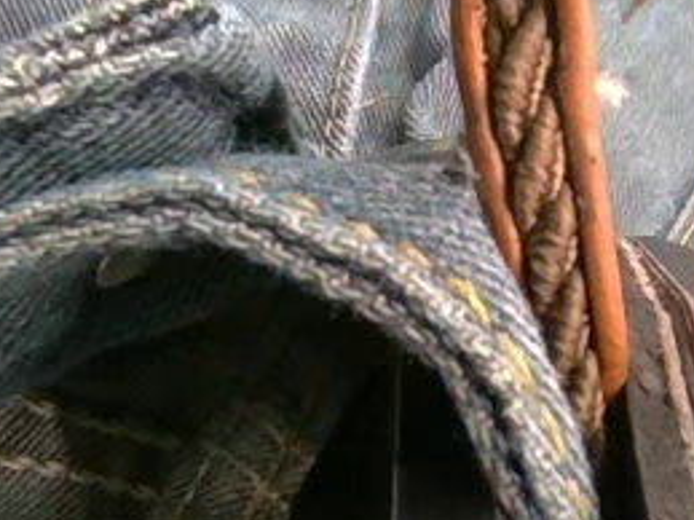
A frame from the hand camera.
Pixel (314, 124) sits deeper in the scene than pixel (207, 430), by 0.03m.
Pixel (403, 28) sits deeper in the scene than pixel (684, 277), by 0.06m.
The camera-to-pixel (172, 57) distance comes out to 0.08m.
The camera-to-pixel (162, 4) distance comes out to 0.08m.
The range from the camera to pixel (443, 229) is 0.06m.
